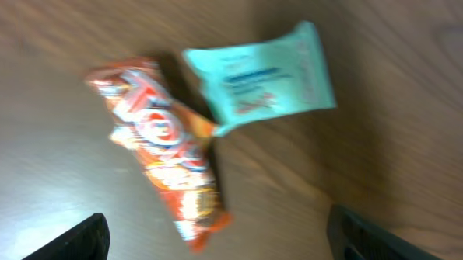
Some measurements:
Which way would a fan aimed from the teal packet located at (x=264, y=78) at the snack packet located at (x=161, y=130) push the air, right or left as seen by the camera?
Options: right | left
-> left
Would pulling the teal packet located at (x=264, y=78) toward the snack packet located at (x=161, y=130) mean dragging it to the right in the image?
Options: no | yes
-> no
